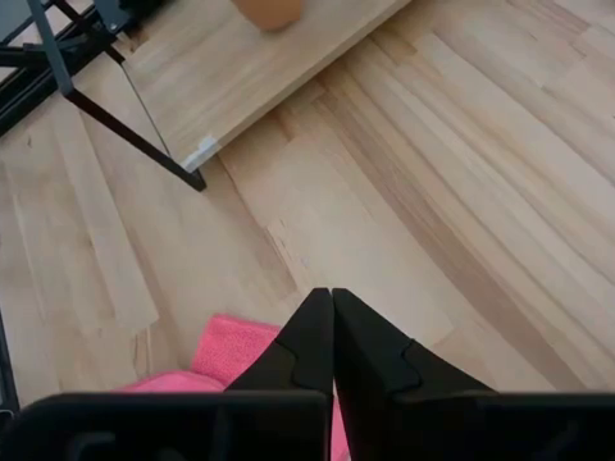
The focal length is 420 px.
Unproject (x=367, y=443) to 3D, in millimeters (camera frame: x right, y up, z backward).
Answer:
(11, -38, -73)

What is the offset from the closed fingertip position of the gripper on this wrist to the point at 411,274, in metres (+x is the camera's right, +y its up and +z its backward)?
(0.081, -0.018, -0.245)

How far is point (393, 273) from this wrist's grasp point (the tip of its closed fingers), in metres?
0.260

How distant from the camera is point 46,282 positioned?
1.607 ft

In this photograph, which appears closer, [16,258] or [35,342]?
[35,342]

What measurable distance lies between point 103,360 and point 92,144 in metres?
0.284

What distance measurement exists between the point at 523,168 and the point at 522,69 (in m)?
0.100

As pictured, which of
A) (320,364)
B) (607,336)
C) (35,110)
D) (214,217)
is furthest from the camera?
(35,110)

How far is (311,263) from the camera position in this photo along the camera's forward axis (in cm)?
38.7

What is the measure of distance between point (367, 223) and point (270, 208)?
10.0 centimetres

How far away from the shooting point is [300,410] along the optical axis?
35 millimetres

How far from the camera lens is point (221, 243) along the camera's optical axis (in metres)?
0.426

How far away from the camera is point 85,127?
1.829ft

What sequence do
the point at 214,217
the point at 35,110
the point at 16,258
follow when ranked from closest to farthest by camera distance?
1. the point at 214,217
2. the point at 16,258
3. the point at 35,110

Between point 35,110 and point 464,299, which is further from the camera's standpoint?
point 35,110

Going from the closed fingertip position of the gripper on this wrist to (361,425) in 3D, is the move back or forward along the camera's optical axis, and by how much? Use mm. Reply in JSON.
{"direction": "back", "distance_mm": 33}

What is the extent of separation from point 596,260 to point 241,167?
332 millimetres

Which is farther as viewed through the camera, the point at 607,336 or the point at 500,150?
the point at 500,150

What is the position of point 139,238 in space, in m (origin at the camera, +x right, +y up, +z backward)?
(-0.190, -0.010, -0.465)

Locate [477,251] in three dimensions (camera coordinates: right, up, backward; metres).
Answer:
(0.140, -0.018, -0.344)

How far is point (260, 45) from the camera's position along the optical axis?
436 millimetres

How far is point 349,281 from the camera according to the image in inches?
14.59

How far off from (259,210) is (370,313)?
0.343 metres

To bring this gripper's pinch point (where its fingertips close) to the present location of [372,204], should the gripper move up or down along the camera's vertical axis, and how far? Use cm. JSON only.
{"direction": "up", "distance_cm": 4.4}

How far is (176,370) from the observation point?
396mm

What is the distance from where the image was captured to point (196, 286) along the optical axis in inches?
16.54

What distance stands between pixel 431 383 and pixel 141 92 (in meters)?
0.498
